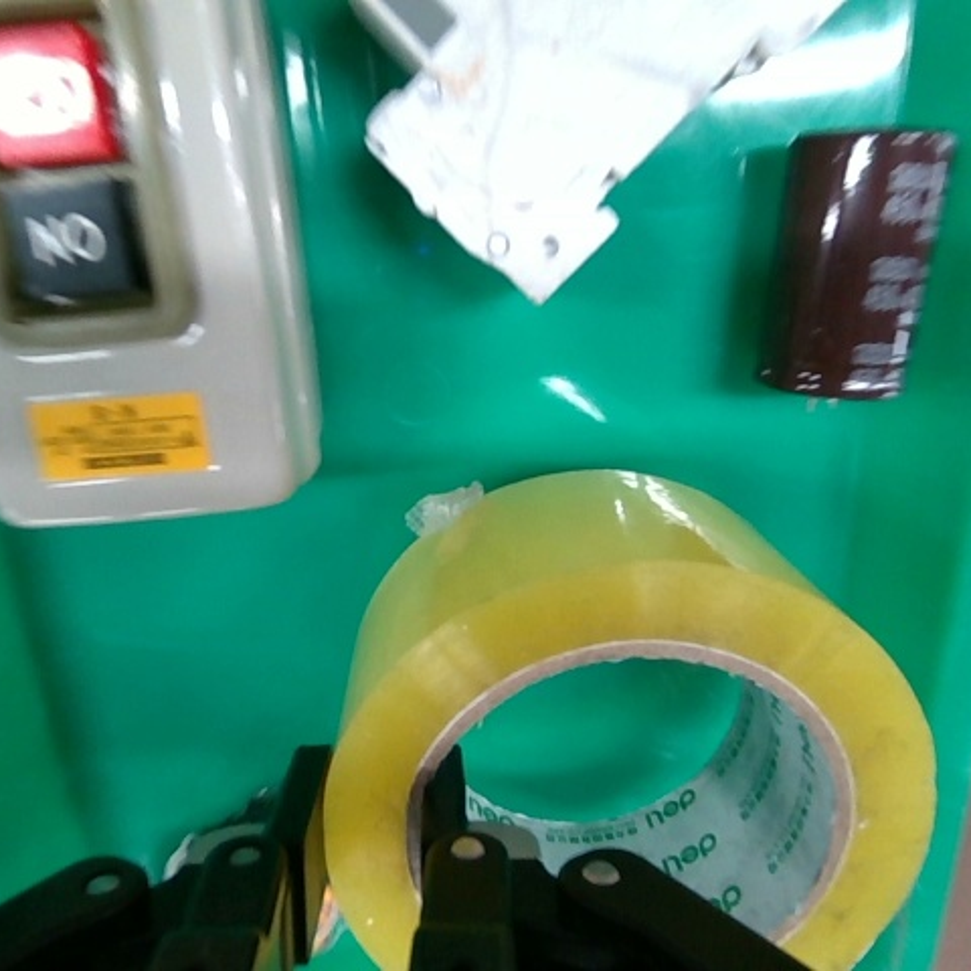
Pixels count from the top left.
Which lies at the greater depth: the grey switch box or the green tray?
green tray
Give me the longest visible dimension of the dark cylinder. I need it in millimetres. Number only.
50
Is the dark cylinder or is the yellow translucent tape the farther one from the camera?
dark cylinder
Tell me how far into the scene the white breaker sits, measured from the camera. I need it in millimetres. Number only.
134
